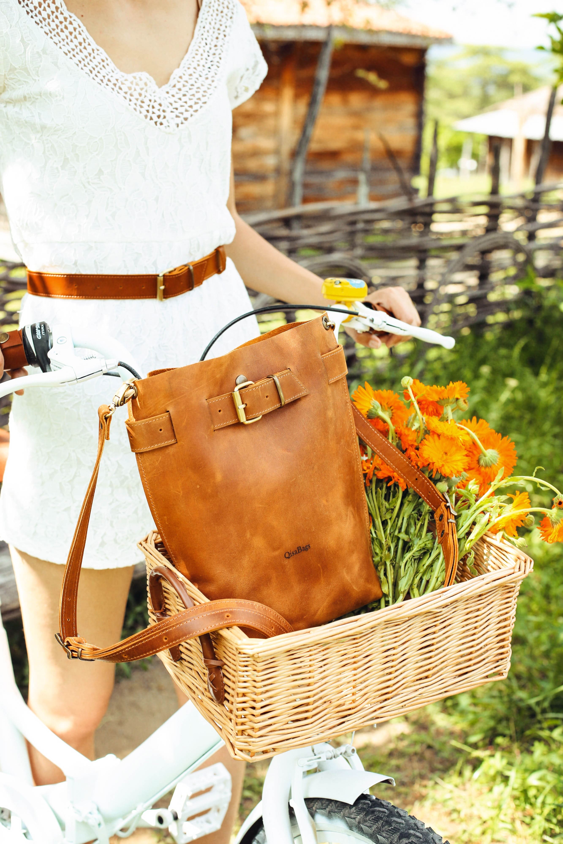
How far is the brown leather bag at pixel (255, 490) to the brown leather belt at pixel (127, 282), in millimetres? 421 mm
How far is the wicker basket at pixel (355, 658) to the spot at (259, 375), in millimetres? 333 mm
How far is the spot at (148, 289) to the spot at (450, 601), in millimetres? 616 mm
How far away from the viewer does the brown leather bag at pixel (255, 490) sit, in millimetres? 1174 mm
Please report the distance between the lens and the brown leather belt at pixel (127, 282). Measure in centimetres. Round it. 144 cm
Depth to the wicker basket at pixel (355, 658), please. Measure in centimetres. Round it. 113 cm
